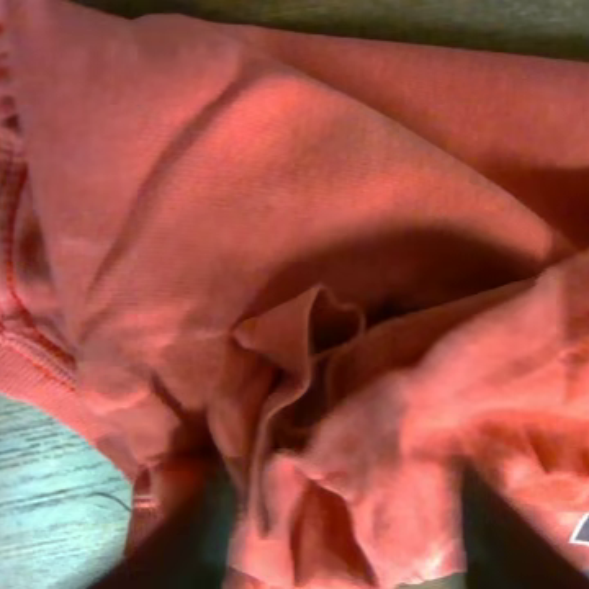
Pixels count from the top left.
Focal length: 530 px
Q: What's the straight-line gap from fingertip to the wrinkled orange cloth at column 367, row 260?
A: Estimated at 4.2 cm.
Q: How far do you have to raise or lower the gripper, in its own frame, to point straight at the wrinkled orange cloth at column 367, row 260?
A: The gripper should go 3.2 cm up.
